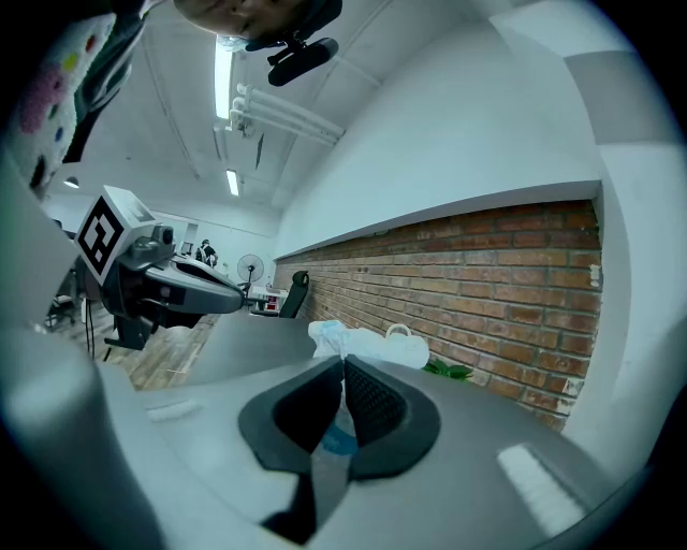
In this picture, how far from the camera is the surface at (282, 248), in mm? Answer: 3317 millimetres
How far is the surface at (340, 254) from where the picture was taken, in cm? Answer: 140.1 centimetres
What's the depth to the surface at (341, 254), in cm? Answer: 138.0 centimetres
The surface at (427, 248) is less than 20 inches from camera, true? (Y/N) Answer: N
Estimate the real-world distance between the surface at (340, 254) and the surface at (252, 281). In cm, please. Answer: 390.8 centimetres
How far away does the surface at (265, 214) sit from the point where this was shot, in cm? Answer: 461.5 centimetres
